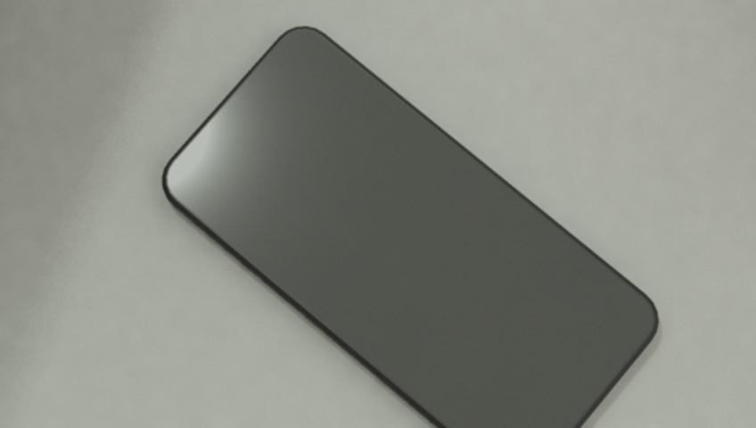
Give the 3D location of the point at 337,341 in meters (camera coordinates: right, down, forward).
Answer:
(-0.012, 0.038, 0.547)

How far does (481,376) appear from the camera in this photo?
543 millimetres

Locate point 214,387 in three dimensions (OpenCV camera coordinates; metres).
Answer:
(-0.049, 0.052, 0.551)

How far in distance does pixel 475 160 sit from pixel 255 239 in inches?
2.78

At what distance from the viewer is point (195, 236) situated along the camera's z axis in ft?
1.838

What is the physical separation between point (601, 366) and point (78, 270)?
16.0cm

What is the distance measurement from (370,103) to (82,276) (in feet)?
0.334

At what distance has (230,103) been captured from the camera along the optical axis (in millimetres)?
560

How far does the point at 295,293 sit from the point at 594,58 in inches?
4.68

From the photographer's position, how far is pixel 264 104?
0.560 metres

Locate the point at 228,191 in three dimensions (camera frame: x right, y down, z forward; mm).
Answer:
(-45, -7, 555)

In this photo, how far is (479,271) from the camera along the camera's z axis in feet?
1.803

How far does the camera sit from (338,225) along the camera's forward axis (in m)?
0.553

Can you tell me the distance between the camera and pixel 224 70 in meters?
0.571

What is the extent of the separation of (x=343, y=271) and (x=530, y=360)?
2.42 inches

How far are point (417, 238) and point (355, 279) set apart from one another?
0.022 meters

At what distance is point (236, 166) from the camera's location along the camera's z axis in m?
0.556

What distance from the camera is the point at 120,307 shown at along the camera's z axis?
1.823 ft
